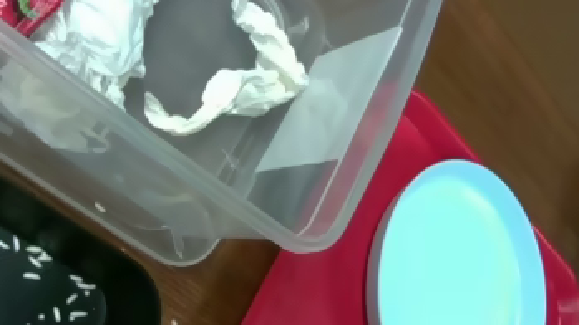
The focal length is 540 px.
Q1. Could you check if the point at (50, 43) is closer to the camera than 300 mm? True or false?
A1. True.

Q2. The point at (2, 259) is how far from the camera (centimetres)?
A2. 21.9 cm.

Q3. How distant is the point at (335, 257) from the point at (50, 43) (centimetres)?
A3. 19.8 cm.

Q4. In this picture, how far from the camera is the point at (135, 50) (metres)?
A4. 0.249 m.

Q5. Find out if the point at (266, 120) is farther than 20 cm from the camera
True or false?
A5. True.

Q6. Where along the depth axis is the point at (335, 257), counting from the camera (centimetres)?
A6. 33.0 cm.

